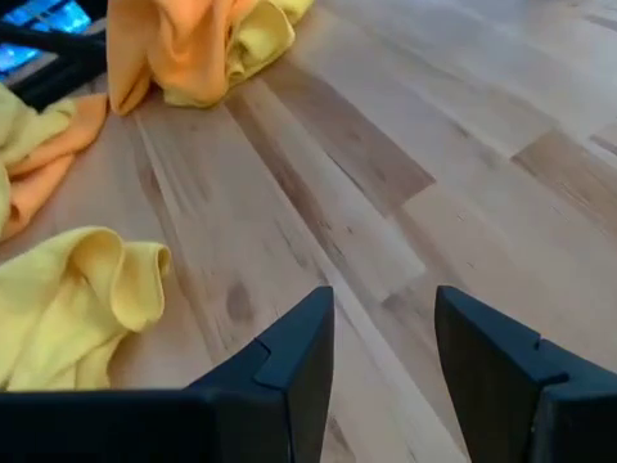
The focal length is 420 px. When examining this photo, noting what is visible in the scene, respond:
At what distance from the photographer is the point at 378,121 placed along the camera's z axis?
1.071ft

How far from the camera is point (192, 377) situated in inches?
10.33

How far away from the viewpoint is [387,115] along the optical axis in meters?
0.327

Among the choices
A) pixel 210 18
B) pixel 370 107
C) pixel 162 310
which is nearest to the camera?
pixel 162 310

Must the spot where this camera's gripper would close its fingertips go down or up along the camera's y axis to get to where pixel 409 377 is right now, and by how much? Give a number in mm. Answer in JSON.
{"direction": "down", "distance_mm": 56}

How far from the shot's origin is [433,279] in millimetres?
236

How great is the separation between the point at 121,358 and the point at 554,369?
29.0 cm

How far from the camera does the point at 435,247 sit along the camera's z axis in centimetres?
24.7

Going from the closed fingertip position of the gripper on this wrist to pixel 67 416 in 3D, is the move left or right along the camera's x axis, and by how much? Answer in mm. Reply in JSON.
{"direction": "left", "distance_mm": 42}

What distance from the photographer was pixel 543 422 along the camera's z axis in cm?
5.5

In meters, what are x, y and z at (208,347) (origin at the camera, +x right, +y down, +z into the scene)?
(-0.062, 0.073, 0.270)

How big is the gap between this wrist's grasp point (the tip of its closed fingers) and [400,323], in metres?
0.129

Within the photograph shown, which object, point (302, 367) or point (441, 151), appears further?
point (441, 151)

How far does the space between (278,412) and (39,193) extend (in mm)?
455

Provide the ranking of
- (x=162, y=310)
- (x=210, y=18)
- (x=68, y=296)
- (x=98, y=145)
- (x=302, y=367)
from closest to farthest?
(x=302, y=367)
(x=162, y=310)
(x=68, y=296)
(x=210, y=18)
(x=98, y=145)

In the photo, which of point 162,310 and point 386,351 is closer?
point 386,351

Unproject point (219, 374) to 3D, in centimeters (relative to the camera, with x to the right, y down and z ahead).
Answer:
(-1.3, 2.1, 6.4)

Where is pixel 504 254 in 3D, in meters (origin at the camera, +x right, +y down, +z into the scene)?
(0.111, 0.013, 0.227)

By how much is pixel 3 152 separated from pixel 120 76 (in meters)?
0.132

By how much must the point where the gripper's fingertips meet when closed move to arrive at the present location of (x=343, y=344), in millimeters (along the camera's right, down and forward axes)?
(-1, 45, 128)

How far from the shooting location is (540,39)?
30.9 cm

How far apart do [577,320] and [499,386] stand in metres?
0.162

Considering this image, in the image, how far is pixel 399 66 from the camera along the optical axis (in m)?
0.356

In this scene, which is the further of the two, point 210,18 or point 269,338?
point 210,18

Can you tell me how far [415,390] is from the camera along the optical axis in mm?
207

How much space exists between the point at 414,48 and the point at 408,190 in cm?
16.1

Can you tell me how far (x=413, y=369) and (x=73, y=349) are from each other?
0.703 ft
